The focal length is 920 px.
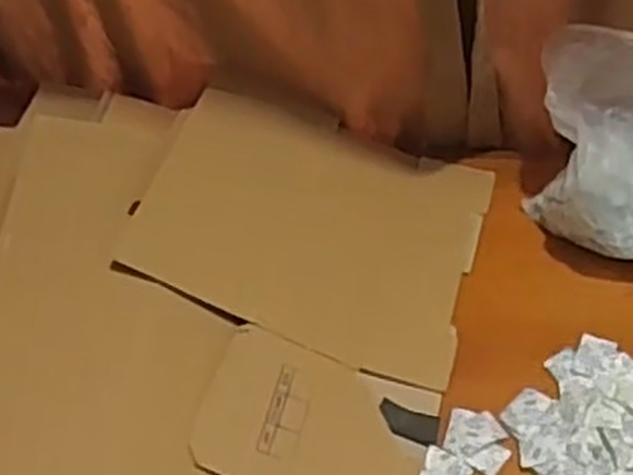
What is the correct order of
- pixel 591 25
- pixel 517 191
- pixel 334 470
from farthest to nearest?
pixel 517 191 → pixel 591 25 → pixel 334 470

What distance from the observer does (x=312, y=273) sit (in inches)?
33.62

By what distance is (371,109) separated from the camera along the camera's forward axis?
38.13 inches

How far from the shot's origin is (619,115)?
864 mm

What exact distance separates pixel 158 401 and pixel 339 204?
274mm

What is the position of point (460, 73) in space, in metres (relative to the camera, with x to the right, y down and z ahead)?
(0.137, -0.156, 0.869)

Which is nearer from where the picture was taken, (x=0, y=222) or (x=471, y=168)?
(x=0, y=222)

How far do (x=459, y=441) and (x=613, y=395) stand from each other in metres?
0.133

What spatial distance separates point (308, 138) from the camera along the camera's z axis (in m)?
0.963

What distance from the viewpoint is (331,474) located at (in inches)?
29.56

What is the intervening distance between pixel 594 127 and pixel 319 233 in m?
0.274

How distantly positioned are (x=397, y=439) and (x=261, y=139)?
333 mm

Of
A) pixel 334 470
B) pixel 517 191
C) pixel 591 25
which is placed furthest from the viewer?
pixel 517 191

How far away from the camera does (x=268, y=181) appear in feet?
2.951

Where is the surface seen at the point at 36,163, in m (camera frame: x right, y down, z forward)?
(-0.266, -0.071, 0.878)

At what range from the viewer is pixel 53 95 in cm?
95.9

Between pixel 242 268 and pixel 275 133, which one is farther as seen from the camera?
pixel 275 133

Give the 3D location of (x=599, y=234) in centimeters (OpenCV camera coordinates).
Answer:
(25.8, -0.2, 84.0)

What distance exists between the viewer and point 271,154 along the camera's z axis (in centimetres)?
92.3

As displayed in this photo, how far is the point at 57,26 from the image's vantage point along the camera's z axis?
953 millimetres

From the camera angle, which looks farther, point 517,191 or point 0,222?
point 517,191

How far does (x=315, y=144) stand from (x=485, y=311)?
0.249 metres

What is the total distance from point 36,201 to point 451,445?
427 millimetres
